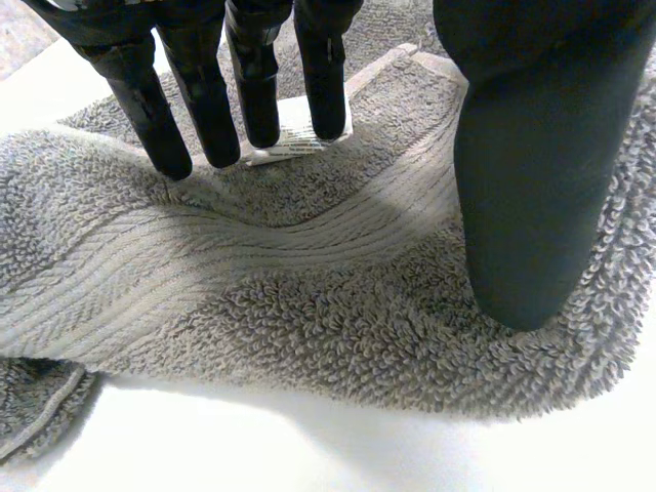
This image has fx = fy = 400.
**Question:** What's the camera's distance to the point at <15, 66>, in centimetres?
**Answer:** 54.7 cm

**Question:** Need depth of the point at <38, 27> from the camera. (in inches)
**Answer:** 21.7 in

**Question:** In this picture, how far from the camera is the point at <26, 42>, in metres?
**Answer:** 0.547 m

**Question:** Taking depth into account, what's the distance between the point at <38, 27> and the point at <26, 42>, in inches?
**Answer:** 1.1 in

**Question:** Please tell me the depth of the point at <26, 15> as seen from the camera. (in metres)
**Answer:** 0.539 m

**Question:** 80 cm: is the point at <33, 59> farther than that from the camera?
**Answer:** No

